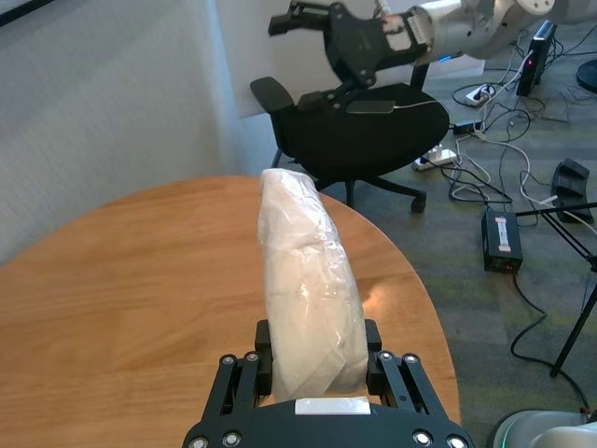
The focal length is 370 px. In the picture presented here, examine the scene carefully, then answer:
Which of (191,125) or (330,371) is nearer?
(330,371)

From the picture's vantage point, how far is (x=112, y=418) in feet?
1.13

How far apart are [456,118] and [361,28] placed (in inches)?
72.92

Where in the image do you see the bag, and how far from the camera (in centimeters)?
(306,280), 15.4 centimeters

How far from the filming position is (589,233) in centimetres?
135.2

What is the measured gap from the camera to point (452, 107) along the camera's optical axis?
2026 millimetres

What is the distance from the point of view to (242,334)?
1.270 feet

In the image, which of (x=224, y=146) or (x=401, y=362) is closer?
(x=401, y=362)

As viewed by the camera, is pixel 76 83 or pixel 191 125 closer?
pixel 76 83

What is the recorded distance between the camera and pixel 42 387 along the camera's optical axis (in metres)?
0.38

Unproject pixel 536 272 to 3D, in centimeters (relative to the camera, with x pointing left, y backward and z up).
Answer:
(-84.4, -126.2, -15.4)

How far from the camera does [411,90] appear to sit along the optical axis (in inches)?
50.53

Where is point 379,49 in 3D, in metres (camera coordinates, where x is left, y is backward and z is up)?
(-0.080, -0.343, 0.168)

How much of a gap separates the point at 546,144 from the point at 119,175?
1.88 meters

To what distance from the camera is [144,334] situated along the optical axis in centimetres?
40.4

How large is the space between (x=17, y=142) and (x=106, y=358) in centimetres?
36.8

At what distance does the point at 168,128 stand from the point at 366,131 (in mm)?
592

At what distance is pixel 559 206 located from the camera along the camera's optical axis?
1.46m
